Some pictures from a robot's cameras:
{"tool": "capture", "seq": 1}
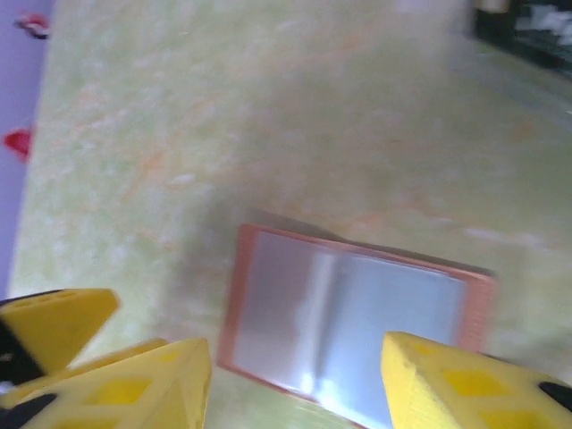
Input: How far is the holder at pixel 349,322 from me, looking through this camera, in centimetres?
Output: 20.9 cm
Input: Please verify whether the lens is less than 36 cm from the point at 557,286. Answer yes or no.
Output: yes
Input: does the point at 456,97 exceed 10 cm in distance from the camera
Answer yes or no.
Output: yes
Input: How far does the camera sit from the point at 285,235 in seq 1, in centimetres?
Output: 24.8 cm
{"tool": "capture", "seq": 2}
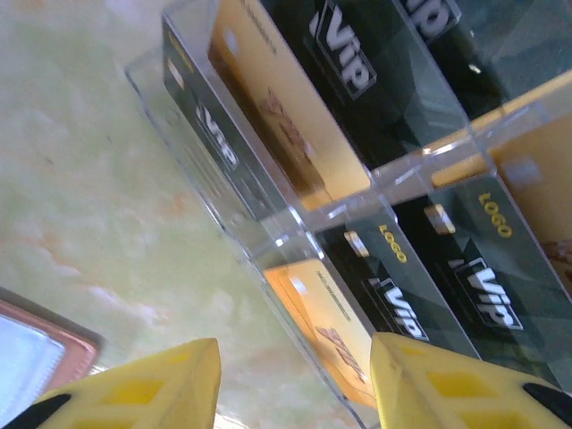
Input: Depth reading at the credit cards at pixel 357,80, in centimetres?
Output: 11.8 cm
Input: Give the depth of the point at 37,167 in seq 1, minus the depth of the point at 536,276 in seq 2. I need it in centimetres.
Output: 34.3 cm
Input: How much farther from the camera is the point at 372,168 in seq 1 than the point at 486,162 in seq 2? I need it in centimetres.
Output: 11.5 cm
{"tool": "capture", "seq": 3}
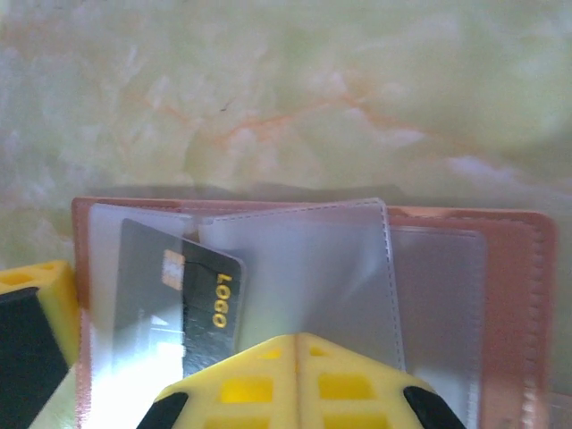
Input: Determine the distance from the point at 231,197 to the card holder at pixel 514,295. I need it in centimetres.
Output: 8.2 cm
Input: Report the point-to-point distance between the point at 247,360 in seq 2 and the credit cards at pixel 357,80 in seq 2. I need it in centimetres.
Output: 14.8 cm
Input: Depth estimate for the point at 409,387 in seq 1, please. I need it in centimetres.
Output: 7.3 cm
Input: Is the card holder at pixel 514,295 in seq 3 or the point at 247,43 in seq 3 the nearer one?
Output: the card holder at pixel 514,295 in seq 3
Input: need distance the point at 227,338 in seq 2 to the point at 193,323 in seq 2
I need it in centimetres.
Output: 2.0 cm
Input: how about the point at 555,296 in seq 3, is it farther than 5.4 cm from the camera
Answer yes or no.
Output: yes
